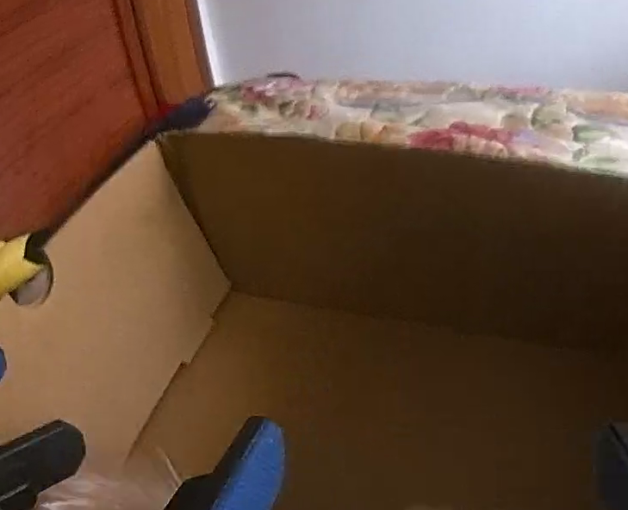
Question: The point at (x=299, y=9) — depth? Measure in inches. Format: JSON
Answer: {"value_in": 77.1}

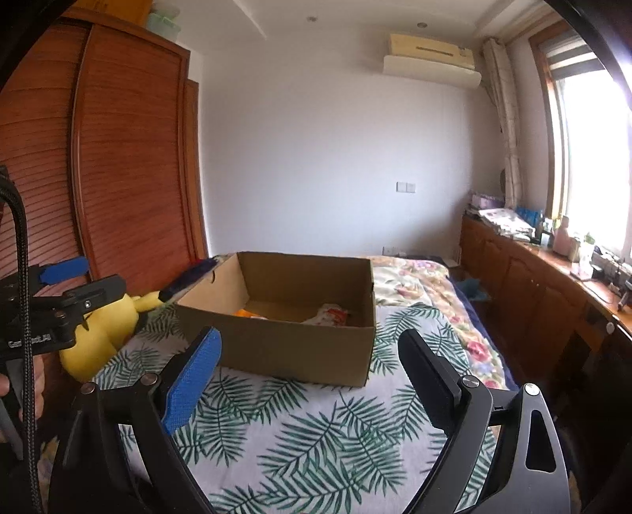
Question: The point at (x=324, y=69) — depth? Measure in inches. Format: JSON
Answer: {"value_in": 65.1}

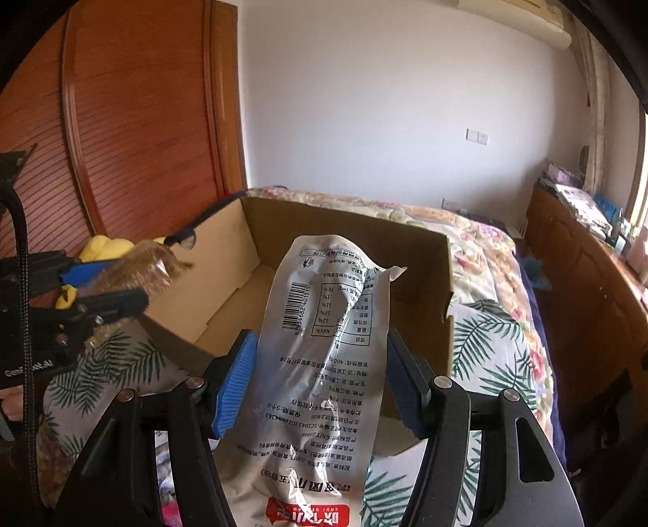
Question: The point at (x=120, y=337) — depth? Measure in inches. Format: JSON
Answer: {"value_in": 11.5}

